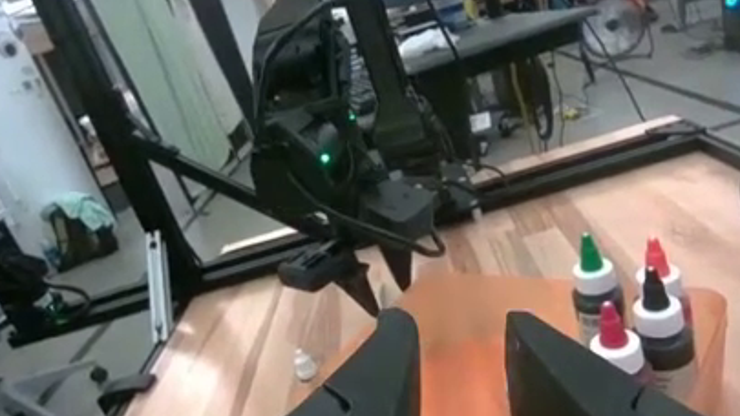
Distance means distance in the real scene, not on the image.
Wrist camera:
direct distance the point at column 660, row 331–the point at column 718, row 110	11.5 feet
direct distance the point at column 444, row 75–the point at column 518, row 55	0.6 feet
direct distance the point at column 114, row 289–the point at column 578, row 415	3.1 feet
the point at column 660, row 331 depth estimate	1.1 feet
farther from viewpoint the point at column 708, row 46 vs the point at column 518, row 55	The point at column 708, row 46
